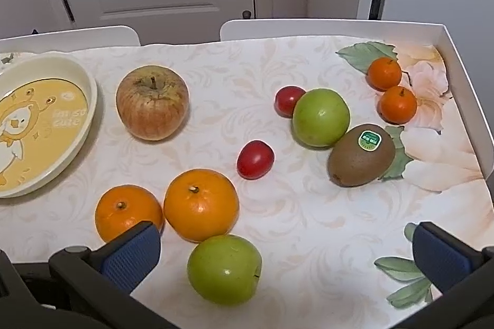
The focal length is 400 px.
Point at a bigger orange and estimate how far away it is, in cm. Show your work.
Position in the image: (200, 202)
Opposite edges: (165, 215), (236, 192)
Apparent size = sqrt((236 - 165)^2 + (215 - 192)^2) = 75 px
Actual size ≈ 6.0 cm
Distance from the camera = focal length * actual size / apparent size = 400 * 6.0 / 75 = 32.0 cm
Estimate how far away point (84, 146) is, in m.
0.377
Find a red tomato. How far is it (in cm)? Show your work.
Position in the image: (256, 157)
Opposite edges: (243, 177), (266, 144)
Apparent size = sqrt((266 - 243)^2 + (177 - 144)^2) = 40 px
Actual size ≈ 3.6 cm
Distance from the camera = focal length * actual size / apparent size = 400 * 3.6 / 40 = 36.0 cm
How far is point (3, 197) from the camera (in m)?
0.302
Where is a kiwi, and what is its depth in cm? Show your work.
Position in the image: (362, 154)
Opposite edges: (335, 182), (386, 132)
Apparent size = sqrt((386 - 335)^2 + (182 - 132)^2) = 71 px
Actual size ≈ 6.4 cm
Distance from the camera = focal length * actual size / apparent size = 400 * 6.4 / 71 = 36.1 cm
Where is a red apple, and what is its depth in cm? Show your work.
Position in the image: (289, 94)
Opposite edges: (279, 113), (294, 86)
Apparent size = sqrt((294 - 279)^2 + (113 - 86)^2) = 31 px
Actual size ≈ 3.2 cm
Distance from the camera = focal length * actual size / apparent size = 400 * 3.2 / 31 = 41.3 cm
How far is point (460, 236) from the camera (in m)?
0.317
